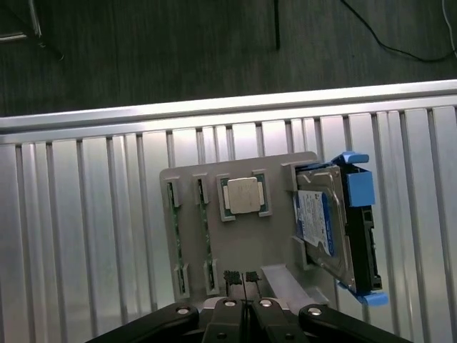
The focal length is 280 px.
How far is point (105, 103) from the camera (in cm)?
120.2
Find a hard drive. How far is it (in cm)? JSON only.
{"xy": [333, 199], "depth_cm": 23.5}
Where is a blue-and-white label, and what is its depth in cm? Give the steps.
Location: (311, 204)
Edge pixels: (309, 191), (316, 246)
Size in the image = sqrt((316 - 309)**2 + (246 - 191)**2) = 55 px
Actual size ~ 5.8 cm
Depth = focal length * actual size / size in the image = 280 * 5.8 / 55 = 29.5 cm
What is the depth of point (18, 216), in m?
0.362
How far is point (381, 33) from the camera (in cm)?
127.8
